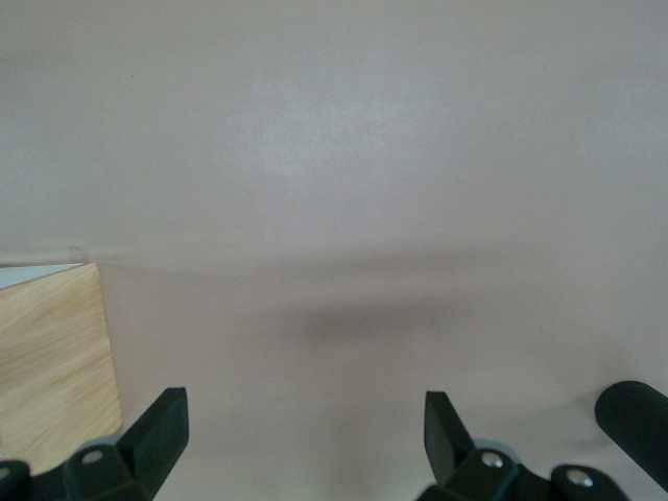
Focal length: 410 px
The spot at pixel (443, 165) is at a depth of 53.6 cm.
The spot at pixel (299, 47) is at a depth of 51.7 cm.
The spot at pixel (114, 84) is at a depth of 53.0 cm.
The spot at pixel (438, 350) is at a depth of 58.0 cm.
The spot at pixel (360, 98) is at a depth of 52.5 cm.
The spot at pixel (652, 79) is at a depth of 51.6 cm.
